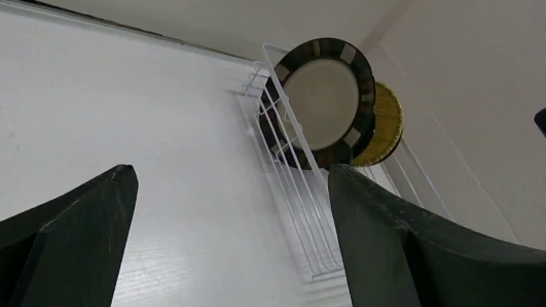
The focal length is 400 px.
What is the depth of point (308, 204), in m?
0.701
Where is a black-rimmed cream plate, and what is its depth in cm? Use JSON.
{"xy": [324, 74], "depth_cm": 67.8}
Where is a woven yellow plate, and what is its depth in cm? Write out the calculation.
Pixel: (386, 137)
Edges: (372, 164), (393, 92)
Span in the image = √((393 - 372)² + (164 - 92)²) = 75 px
Actual span ≈ 13.7 cm
Depth = focal length × actual span / span in the image = 400 × 13.7 / 75 = 73.1 cm
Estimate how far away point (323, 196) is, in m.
0.738
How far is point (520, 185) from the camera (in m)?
0.745
